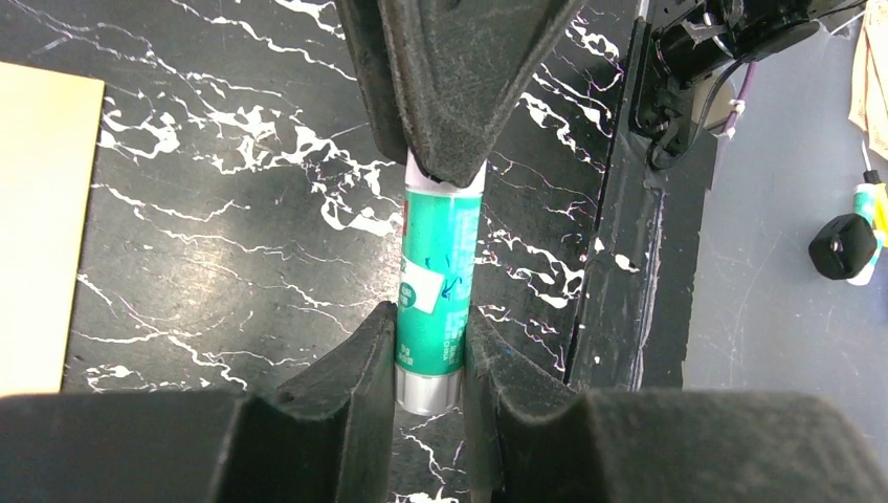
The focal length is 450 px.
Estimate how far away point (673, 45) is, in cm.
42.5
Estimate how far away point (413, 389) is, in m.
0.12
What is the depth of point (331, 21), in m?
0.33
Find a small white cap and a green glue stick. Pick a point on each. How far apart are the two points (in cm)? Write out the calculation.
Small white cap: pixel (426, 393), depth ~ 11.9 cm
Green glue stick: pixel (442, 206), depth ~ 10.6 cm
Difference across the image ~ 4.8 cm
Depth difference = 11.9 - 10.6 = 1.3 cm
Distance = sqrt(difference across the image**2 + depth difference**2) = sqrt(4.8**2 + 1.3**2) = 5.0 cm
